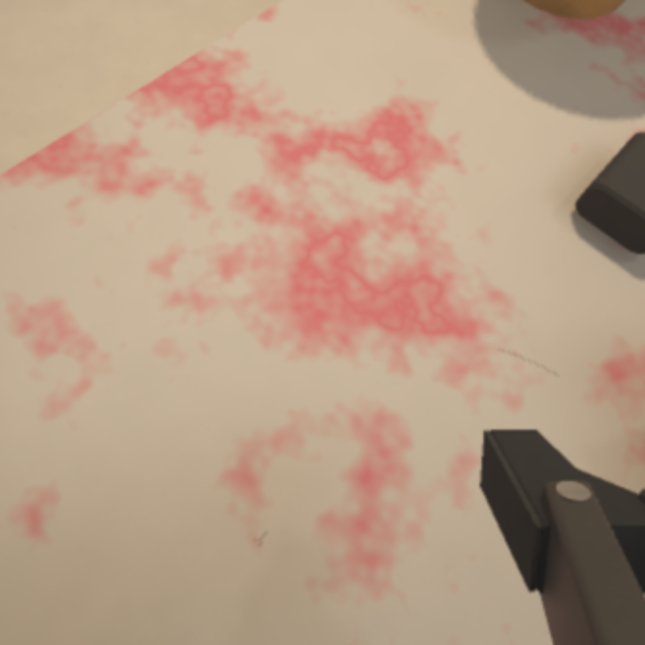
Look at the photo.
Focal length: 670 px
Estimate how far from the lens the charger is. A rough figure will do. Spell it out.
Twenty centimetres
From the wrist camera, does the charger show up left or right of the gripper?
Right
Should the gripper go up or down in the onboard camera view so it's aimed squarely at the charger?
Up
Before grasping, in my camera's picture, do I need to go up or down to point straight at pixel [424, 212]?
Up
Is pixel [424, 212] left or right of the gripper, and by how much? A rough figure will do. Spell it out.
Five centimetres right
What distance along the pointing axis separates the jaws from pixel [424, 212]? A rough figure will do. Spell it out.
Ten centimetres
